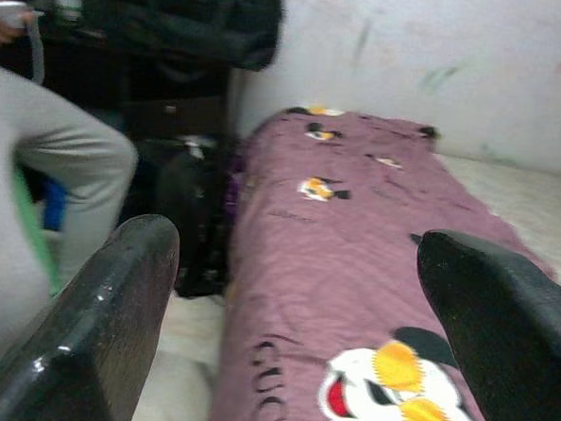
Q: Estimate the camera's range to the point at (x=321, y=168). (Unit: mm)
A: 1038 mm
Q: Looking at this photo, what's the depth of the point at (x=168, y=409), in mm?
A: 843 mm
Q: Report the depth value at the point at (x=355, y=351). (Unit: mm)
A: 510 mm
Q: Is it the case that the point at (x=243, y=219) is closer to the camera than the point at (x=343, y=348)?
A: No
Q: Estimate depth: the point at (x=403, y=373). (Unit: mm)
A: 489 mm
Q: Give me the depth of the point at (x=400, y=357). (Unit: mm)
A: 510 mm
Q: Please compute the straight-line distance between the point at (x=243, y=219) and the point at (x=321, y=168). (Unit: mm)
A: 281 mm
